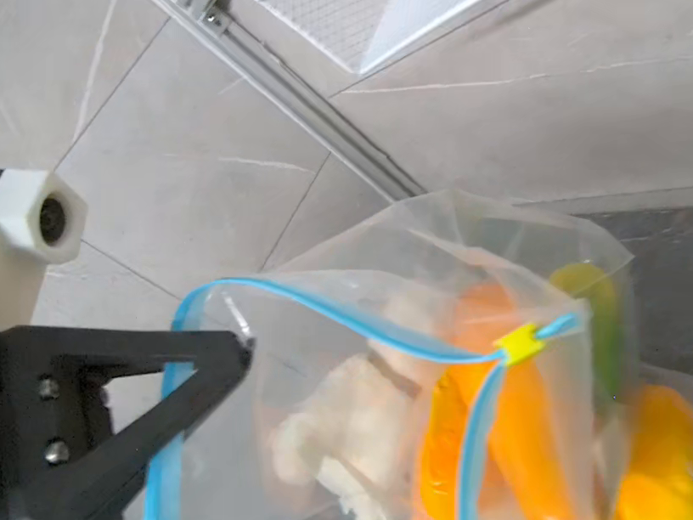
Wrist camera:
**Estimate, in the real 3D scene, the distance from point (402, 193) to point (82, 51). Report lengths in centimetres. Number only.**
42.1

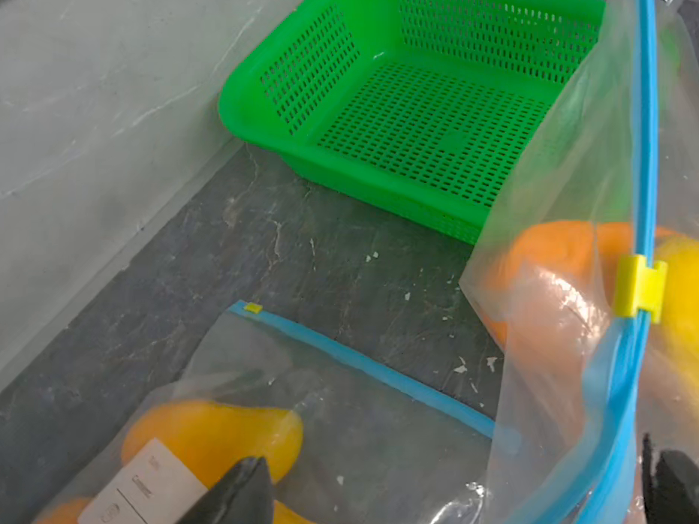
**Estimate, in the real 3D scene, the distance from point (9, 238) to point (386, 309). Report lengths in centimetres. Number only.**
32.3

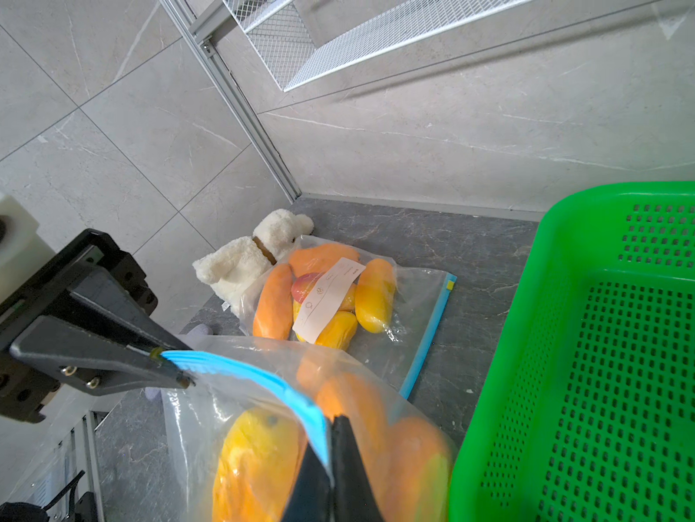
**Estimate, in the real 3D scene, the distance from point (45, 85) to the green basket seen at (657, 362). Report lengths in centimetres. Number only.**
95.3

